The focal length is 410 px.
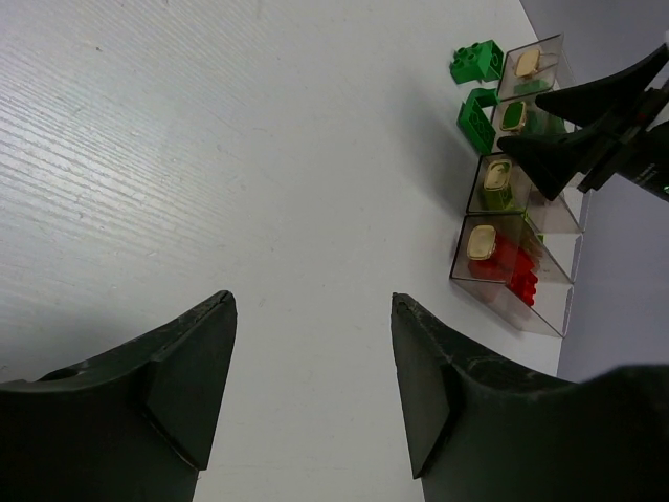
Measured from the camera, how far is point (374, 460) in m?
0.375

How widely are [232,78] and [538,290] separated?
520mm

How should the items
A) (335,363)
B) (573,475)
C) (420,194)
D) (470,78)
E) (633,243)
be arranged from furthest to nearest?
1. (633,243)
2. (470,78)
3. (420,194)
4. (335,363)
5. (573,475)

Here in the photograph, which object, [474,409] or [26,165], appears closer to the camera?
[474,409]

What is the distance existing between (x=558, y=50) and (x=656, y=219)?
0.468 metres

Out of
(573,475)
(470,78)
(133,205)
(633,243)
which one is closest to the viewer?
(573,475)

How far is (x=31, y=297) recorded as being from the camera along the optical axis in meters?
0.190

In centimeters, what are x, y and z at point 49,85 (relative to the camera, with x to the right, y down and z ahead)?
(-13.6, -7.9, 19.2)

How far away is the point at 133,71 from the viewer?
21.8cm

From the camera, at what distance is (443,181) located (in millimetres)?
439

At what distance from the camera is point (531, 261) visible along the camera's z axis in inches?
19.32

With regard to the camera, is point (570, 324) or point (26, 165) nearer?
point (26, 165)

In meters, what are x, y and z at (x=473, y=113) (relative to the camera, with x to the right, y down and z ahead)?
(0.154, -0.151, 0.456)

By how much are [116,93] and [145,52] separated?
0.029 m

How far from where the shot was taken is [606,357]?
0.726 metres

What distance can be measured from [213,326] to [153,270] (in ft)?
0.427

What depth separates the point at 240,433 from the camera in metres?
0.273

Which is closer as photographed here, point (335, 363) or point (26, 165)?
point (26, 165)

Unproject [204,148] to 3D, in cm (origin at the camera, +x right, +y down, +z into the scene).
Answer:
(-7.9, -6.2, 24.9)

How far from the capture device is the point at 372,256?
36.2 centimetres

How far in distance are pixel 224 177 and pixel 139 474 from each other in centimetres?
20.7

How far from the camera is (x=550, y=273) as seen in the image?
0.556 metres

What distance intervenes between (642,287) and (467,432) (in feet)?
2.785
